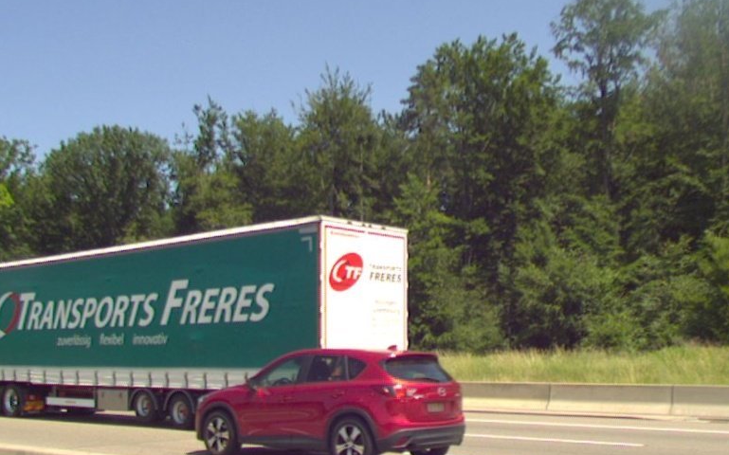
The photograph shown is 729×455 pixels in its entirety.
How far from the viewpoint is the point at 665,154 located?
74.8m

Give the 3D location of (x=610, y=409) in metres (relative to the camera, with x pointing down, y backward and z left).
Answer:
(2.11, -11.14, -2.92)

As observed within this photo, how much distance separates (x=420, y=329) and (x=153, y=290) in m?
7.05

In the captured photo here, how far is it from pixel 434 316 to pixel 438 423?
546 cm

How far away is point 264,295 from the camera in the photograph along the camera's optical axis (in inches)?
721

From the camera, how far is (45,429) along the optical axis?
21.4 metres

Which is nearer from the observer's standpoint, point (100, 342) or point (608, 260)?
point (100, 342)

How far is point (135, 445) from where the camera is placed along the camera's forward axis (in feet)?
55.4

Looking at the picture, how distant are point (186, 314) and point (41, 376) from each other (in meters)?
5.85

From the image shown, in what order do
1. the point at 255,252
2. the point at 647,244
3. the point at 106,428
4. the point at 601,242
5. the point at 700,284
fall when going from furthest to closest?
the point at 647,244 → the point at 601,242 → the point at 700,284 → the point at 106,428 → the point at 255,252

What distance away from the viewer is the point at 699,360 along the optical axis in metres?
37.6

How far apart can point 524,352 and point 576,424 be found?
1062 millimetres

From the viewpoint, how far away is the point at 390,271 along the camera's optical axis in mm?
16311

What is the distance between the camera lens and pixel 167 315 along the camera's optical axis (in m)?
20.3

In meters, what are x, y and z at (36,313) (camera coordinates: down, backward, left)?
(2.11, -23.77, 8.31)

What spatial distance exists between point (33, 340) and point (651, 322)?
39.7 meters

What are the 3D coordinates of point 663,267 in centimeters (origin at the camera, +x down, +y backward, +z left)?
(249, -5950, -1861)

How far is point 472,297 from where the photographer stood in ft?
58.4

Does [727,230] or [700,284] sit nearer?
[700,284]

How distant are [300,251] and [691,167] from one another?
6125 centimetres

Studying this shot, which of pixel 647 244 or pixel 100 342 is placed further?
pixel 647 244

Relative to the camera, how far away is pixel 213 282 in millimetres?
19395

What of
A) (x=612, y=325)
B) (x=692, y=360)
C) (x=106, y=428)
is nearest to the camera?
(x=106, y=428)
